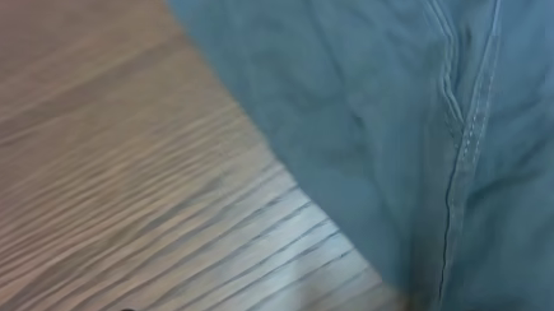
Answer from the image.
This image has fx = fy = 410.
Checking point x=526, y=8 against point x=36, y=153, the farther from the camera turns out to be point x=36, y=153.
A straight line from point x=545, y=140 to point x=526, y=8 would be 0.06 meters long.
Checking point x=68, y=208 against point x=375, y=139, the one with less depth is point x=375, y=139.
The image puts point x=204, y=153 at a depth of 0.23 meters.
